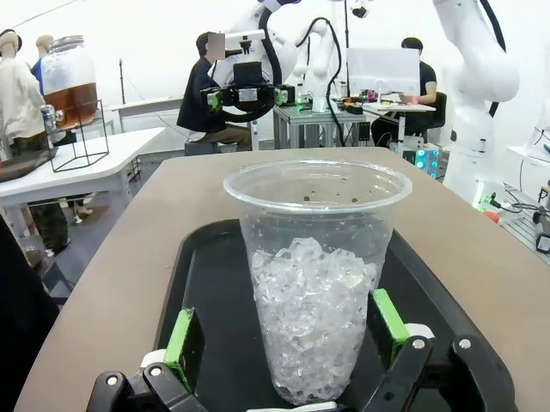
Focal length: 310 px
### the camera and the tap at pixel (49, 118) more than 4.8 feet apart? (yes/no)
no

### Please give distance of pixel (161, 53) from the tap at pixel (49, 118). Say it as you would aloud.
eleven feet

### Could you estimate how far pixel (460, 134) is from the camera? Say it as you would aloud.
two feet

